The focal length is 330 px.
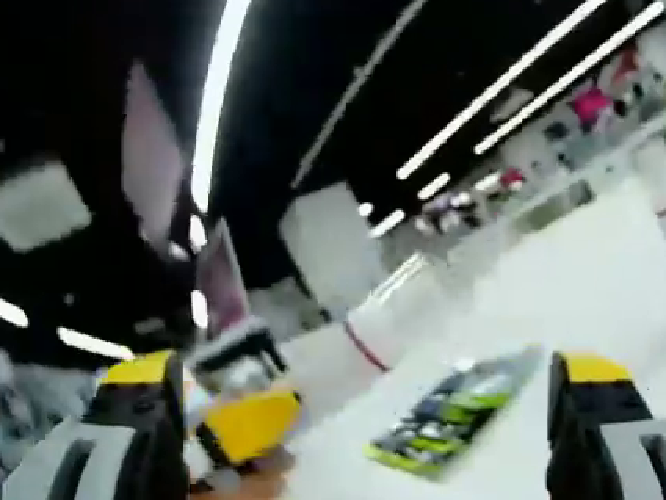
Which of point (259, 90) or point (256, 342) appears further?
point (259, 90)

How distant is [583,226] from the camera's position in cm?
55.6

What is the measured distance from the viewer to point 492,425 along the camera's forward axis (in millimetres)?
206

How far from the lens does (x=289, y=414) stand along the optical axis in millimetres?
133

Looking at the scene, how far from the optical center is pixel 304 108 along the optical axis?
3.172 m

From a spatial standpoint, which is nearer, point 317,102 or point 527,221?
point 527,221

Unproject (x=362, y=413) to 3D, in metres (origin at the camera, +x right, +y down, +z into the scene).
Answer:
(0.033, 0.212, 0.394)

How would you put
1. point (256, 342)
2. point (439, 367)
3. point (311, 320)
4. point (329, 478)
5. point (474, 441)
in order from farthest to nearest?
point (311, 320) > point (256, 342) > point (439, 367) > point (329, 478) > point (474, 441)

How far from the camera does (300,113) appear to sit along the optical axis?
3.223 m

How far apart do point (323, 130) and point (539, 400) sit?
3676 mm

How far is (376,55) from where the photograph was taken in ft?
8.555

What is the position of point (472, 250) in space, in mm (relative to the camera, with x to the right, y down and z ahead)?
(1180, 17, 2667)

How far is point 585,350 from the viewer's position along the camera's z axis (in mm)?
205

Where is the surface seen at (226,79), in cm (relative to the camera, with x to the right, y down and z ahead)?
(-76.4, -114.4, 199.5)

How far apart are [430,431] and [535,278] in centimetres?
36.6

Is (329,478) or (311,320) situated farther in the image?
(311,320)

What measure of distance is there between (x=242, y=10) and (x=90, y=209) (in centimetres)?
230.2

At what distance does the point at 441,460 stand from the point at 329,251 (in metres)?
4.238

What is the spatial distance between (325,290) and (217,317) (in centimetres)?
334.6

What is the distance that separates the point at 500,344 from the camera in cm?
34.4

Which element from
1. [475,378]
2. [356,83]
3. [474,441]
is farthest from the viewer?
[356,83]

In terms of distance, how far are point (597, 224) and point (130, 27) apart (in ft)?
7.918

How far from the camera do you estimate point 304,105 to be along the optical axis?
3139mm
